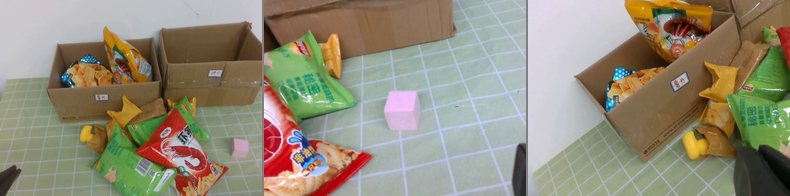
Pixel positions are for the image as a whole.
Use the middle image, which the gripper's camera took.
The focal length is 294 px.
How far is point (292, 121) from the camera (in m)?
0.317
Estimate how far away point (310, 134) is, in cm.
39.5
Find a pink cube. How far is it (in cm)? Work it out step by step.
Position in the image: (402, 110)
Endpoints: (401, 91), (403, 130)
Span in pixels = sqrt((403 - 401)^2 + (130 - 91)^2) = 39 px
True span ≈ 4.9 cm
Depth = focal length * true span / span in pixels = 294 * 4.9 / 39 = 36.9 cm
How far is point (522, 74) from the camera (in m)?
0.418
